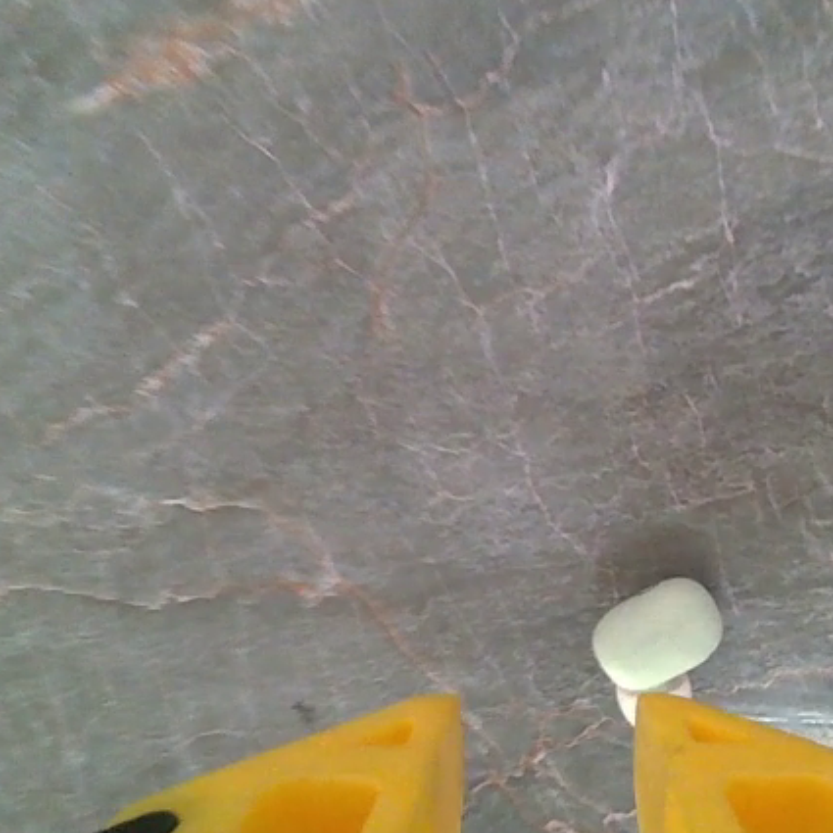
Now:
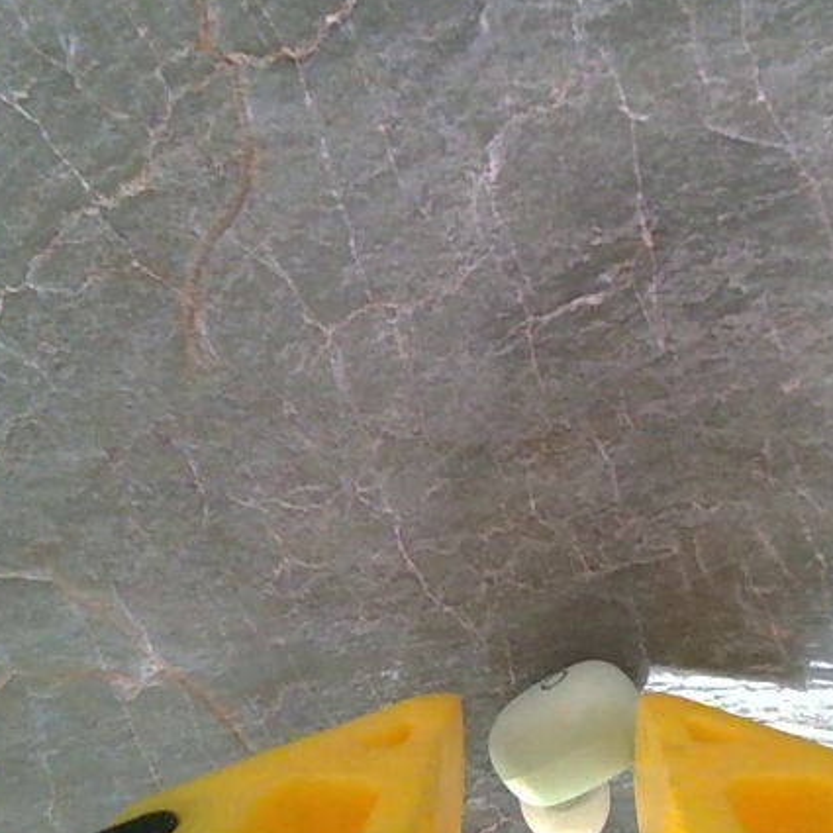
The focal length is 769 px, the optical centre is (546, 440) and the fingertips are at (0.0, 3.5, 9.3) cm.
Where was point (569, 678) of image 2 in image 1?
[661, 591]
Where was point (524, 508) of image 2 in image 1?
[628, 452]
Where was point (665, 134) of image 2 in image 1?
[744, 154]
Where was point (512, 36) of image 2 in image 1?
[626, 84]
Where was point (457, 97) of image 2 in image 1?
[584, 131]
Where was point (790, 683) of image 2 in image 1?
out of view
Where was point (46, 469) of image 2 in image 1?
[261, 420]
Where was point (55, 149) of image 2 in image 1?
[287, 179]
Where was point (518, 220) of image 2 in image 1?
[628, 223]
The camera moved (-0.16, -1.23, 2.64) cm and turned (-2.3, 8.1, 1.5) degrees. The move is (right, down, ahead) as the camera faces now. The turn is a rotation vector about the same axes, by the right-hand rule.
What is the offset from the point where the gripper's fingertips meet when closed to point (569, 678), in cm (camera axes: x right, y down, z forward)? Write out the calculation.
In image 1: (661, 591)
Lens distortion: small
Corrected for the turn = (661, 591) rotated by (2.3, -8.1, -1.5) degrees = (554, 556)
Disparity in y = 556 - 678 = -122 px
Pixels from centre = 556 - 440 = 116 px
Depth = (focal length * move down - pixels from centre * move ahead) / disparity = (769 * (-1.23) - 116 * 2.64) / (-122) = (-945.87 - 306.24) / (-122) = -1252.11 / (-122) = 10.3 cm
Right of the camera = (x - centre x) * depth / focal length = (569 - 546) * 10.3 / 769 = 0.3 cm
Down from the camera = (y - centre y) * depth / focal length = (678 - 440) * 10.3 / 769 = 3.2 cm
From the fingertips = (right, down, depth) - fingertips = (0.3, 3.2, 10.3) - (0.0, 3.5, 9.3) = (0.3, -0.3, 1.0) cm
Between the fingers? maybe
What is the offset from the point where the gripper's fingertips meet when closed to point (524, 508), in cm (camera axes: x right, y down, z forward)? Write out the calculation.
In image 1: (628, 452)
Lens distortion: small
Corrected for the turn = (628, 452) rotated by (2.3, -8.1, -1.5) degrees = (519, 420)
Disparity in y = 420 - 508 = -88 px
Pixels from centre = 420 - 440 = -20 px
Depth = (focal length * move down - pixels from centre * move ahead) / disparity = (769 * (-1.23) - (-20) * 2.64) / (-88) = (-945.87 - (-52.8)) / (-88) = -893.07 / (-88) = 10.1 cm
Right of the camera = (x - centre x) * depth / focal length = (524 - 546) * 10.1 / 769 = -0.3 cm
Down from the camera = (y - centre y) * depth / focal length = (508 - 440) * 10.1 / 769 = 0.9 cm
From the fingertips = (right, down, depth) - fingertips = (-0.3, 0.9, 10.1) - (0.0, 3.5, 9.3) = (-0.3, -2.6, 0.8) cm
Between the fingers? no
